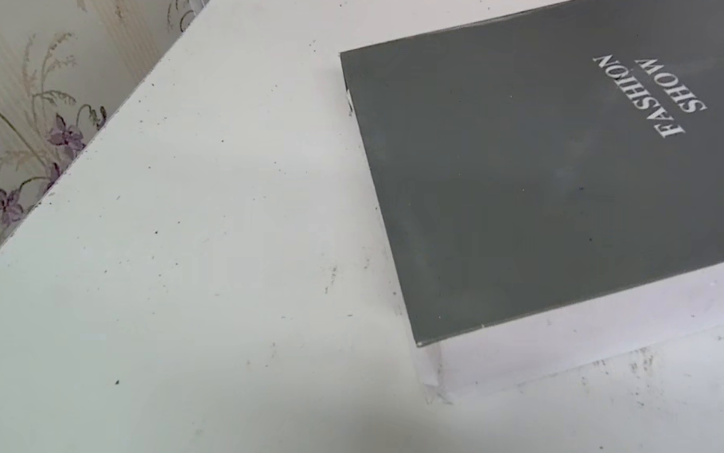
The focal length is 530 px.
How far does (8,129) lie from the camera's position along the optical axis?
0.33 m

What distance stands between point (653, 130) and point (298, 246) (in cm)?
15.9

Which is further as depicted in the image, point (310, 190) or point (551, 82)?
point (310, 190)

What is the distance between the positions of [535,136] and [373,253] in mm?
85

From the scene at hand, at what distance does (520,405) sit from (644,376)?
0.05m

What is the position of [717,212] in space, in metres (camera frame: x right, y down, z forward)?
(0.123, -0.005, 0.176)

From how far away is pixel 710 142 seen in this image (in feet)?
0.64

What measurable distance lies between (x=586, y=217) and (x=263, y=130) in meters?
0.19

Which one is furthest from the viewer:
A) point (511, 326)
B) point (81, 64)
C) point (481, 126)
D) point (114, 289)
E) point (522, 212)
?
point (81, 64)

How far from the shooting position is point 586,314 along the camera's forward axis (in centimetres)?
17.0

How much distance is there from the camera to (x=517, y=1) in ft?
1.19

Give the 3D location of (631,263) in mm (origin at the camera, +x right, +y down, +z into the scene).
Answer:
(88, 11, 170)

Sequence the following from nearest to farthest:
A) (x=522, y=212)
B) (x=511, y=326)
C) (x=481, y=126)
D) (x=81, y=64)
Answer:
(x=511, y=326)
(x=522, y=212)
(x=481, y=126)
(x=81, y=64)

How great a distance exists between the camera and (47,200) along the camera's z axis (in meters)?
0.30

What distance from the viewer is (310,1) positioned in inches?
15.77

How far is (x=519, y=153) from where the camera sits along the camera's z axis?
0.21 meters

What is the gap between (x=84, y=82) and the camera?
379 mm

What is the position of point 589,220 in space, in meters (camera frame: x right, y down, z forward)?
(0.080, -0.002, 0.182)

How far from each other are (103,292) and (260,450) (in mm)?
108

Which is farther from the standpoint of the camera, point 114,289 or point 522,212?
point 114,289

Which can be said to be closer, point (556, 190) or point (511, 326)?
point (511, 326)

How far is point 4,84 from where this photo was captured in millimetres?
325
